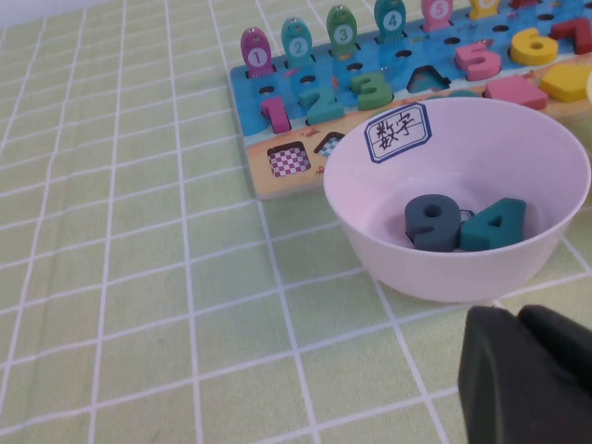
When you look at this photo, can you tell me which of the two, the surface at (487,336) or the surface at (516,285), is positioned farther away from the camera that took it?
the surface at (516,285)

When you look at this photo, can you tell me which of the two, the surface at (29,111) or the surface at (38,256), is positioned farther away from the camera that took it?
the surface at (29,111)

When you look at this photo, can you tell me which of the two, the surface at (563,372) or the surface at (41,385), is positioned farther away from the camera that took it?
the surface at (41,385)

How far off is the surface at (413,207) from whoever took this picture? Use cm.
30.0 centimeters

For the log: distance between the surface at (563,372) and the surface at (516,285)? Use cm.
18.0 centimeters

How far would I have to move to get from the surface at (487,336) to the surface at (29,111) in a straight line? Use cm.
49.6 centimeters

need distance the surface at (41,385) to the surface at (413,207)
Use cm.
20.6 centimeters

